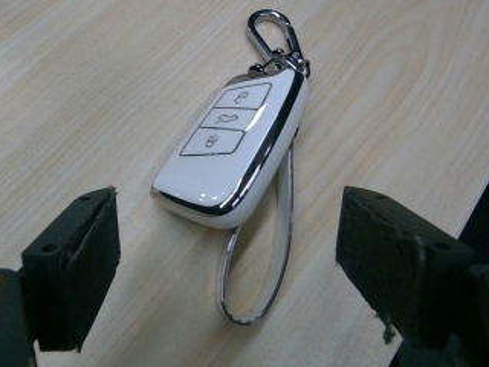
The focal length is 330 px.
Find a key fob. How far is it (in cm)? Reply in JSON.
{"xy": [213, 179], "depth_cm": 11.2}
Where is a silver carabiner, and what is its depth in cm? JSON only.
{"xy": [292, 60], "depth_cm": 15.2}
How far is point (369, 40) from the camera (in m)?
0.165
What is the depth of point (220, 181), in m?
0.111
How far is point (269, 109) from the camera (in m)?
0.119
